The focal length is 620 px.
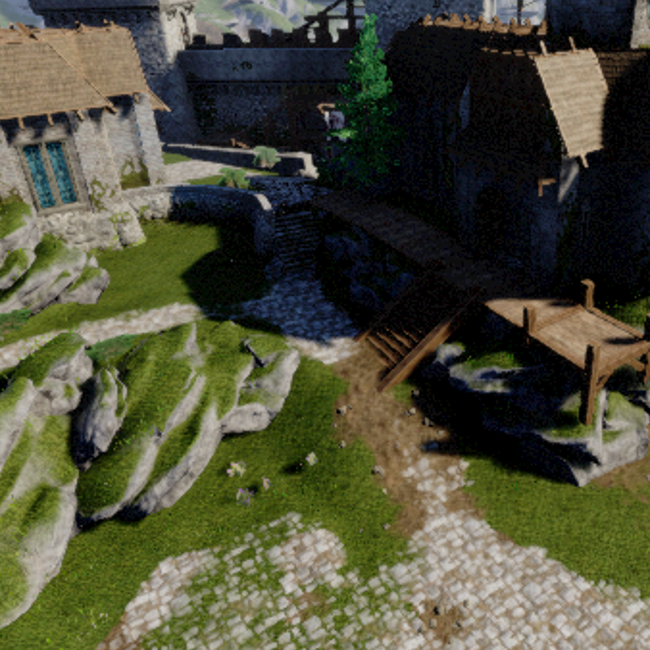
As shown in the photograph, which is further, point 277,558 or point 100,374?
point 100,374

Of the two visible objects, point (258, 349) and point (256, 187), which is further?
point (256, 187)

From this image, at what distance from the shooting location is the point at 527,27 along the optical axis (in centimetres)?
2868

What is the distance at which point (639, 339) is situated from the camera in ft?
67.6

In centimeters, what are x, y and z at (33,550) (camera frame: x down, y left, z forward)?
(643, 826, 2068)

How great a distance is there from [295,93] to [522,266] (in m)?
36.4

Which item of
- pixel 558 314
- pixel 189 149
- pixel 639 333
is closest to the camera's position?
pixel 639 333

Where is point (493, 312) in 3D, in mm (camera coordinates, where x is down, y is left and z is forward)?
(-515, -6524, 23111)

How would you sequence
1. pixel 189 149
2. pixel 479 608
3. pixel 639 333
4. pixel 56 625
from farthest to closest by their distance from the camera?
pixel 189 149 > pixel 639 333 > pixel 56 625 > pixel 479 608

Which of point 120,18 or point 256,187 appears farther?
point 120,18

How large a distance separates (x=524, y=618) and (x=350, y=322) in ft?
45.4

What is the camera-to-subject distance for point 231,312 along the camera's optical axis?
29.4 metres

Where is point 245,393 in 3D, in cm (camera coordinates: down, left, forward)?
(242, 281, 2445)

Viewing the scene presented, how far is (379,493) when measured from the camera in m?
21.5

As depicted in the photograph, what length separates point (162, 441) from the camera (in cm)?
2284

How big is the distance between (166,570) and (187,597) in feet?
4.24

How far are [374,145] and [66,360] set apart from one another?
18528 mm

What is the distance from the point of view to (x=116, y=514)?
22556 millimetres

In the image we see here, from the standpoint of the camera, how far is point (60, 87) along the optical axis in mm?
32456

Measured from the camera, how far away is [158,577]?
20290 millimetres

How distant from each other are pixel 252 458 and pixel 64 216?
19.2 meters

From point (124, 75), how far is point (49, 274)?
13.6m

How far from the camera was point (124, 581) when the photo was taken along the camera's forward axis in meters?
20.4
